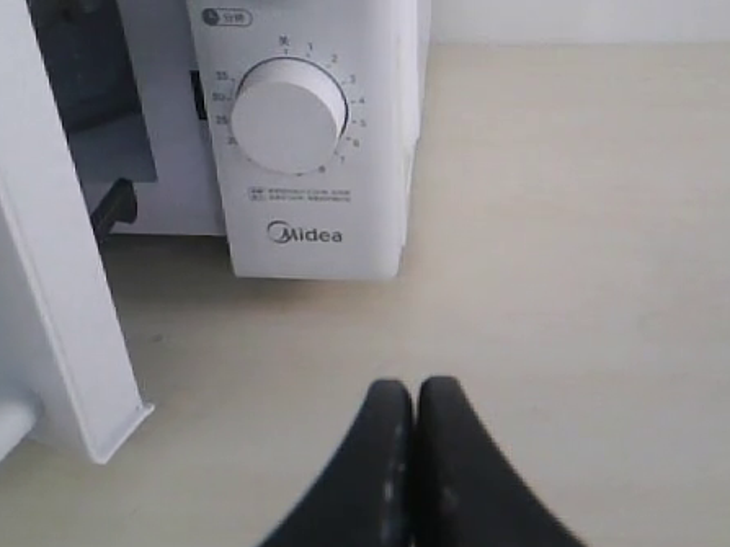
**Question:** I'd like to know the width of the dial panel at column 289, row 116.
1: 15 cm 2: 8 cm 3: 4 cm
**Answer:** 3: 4 cm

